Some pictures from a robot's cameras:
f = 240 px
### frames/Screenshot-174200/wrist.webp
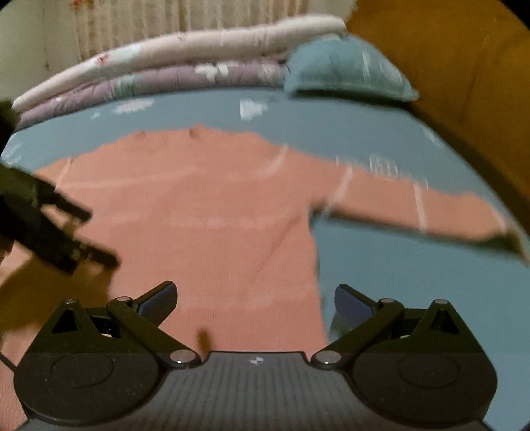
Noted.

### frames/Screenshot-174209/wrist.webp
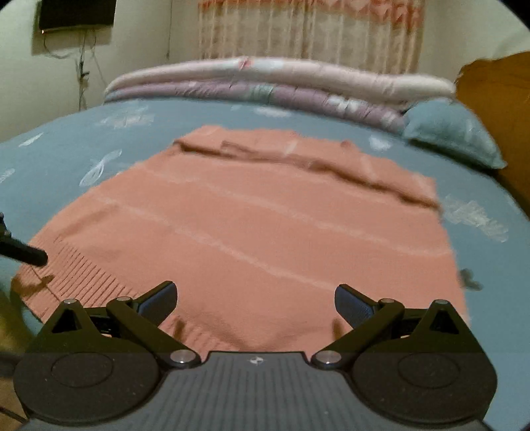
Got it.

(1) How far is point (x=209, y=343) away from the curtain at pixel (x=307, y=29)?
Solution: Roughly 263.5 centimeters in a straight line.
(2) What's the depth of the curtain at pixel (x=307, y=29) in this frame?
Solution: Its depth is about 178.9 centimeters.
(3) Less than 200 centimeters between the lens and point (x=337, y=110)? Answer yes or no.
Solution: yes
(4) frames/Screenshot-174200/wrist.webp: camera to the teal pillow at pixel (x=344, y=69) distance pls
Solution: Roughly 58.9 centimeters from the viewpoint.
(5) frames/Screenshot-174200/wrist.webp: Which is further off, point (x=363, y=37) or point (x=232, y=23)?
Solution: Point (x=232, y=23) sits farther back.
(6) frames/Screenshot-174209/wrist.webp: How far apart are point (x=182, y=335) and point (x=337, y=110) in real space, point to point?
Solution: That's roughly 95.0 centimeters.
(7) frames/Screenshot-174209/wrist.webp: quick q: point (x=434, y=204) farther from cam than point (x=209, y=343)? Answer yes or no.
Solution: yes
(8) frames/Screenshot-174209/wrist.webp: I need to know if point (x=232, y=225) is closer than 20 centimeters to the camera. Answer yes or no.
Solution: no
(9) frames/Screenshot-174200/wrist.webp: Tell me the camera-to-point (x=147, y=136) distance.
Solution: Roughly 41.9 centimeters.
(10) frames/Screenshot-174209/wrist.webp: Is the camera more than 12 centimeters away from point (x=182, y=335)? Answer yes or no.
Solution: yes
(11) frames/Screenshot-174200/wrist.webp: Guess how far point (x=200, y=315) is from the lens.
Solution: About 18.0 centimeters from the camera.
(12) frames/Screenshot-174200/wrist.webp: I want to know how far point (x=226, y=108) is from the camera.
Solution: I'd estimate 55.9 centimeters.
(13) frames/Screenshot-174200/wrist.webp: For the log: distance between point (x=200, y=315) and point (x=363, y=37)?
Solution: About 135.8 centimeters, straight-line.
